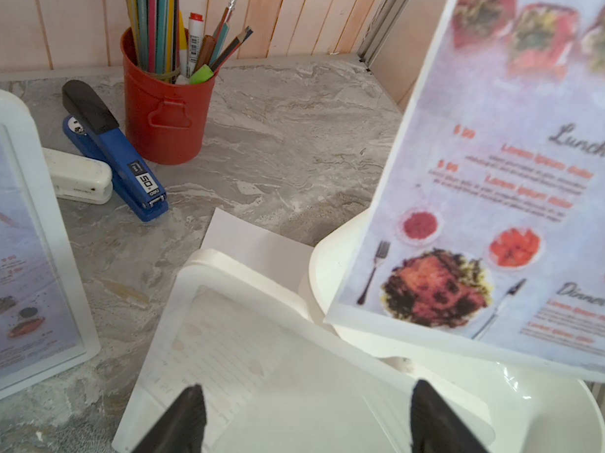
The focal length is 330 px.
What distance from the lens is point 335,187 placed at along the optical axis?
0.49 meters

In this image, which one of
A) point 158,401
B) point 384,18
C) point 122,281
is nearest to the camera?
point 158,401

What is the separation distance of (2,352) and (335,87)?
57.4cm

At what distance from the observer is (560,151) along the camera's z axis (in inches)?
4.69

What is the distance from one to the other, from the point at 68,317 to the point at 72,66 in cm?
34.8

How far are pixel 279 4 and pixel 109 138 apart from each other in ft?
1.20

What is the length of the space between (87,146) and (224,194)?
151mm

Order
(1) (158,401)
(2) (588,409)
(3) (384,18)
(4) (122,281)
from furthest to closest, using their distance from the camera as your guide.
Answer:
(3) (384,18) > (2) (588,409) > (4) (122,281) > (1) (158,401)

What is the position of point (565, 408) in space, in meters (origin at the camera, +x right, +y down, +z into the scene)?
(0.313, 0.201, 0.400)

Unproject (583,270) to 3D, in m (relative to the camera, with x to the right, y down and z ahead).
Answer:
(0.125, 0.018, 0.146)

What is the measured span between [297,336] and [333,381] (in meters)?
0.03

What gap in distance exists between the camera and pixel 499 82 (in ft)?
0.36

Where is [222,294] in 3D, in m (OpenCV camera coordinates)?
(-0.034, 0.027, 0.145)

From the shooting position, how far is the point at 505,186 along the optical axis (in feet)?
0.42

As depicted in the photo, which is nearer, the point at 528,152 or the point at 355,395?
the point at 528,152

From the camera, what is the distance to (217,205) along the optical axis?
0.40 meters

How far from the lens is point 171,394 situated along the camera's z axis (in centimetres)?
19.6

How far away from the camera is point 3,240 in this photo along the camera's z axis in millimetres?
175

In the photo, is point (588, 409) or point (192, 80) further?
point (588, 409)

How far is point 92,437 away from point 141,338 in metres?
0.07

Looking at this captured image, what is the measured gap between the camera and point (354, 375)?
15.2cm

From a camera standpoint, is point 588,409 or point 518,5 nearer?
point 518,5

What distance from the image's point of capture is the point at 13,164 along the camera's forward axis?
154 millimetres
